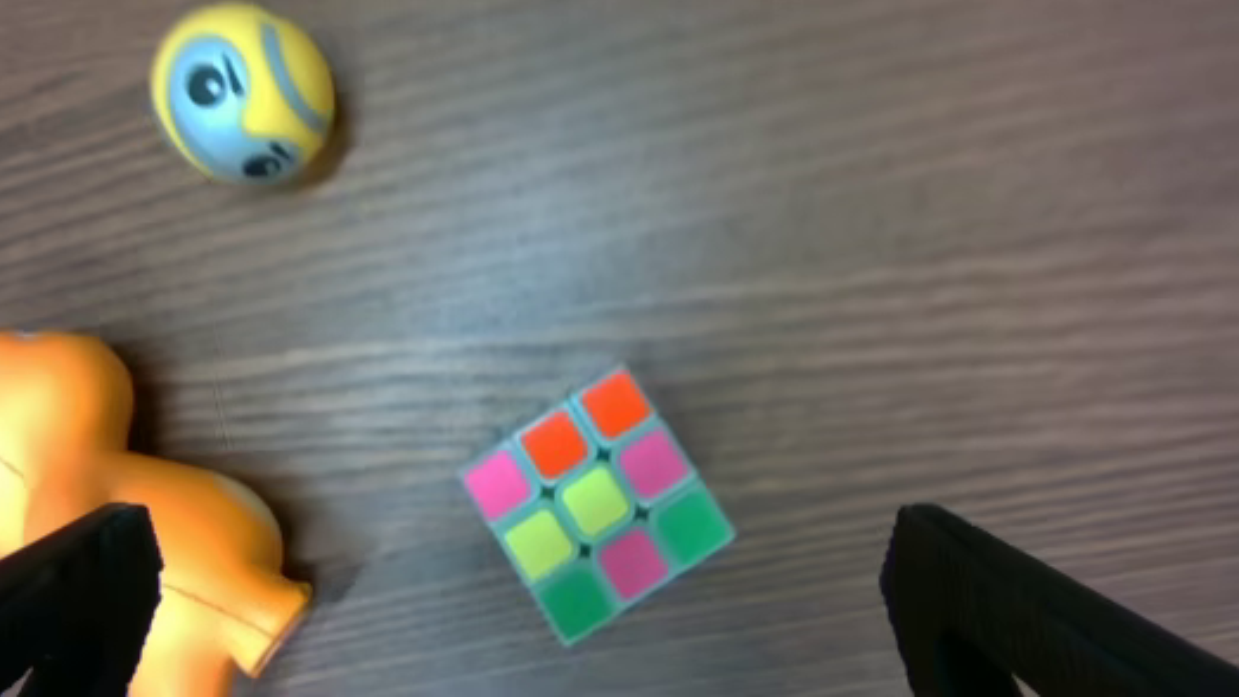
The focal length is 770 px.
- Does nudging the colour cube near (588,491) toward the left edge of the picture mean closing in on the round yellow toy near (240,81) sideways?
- Yes.
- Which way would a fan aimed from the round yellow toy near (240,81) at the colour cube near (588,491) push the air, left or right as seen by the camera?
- Right.
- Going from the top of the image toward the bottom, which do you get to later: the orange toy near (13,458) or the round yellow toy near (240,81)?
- The orange toy.
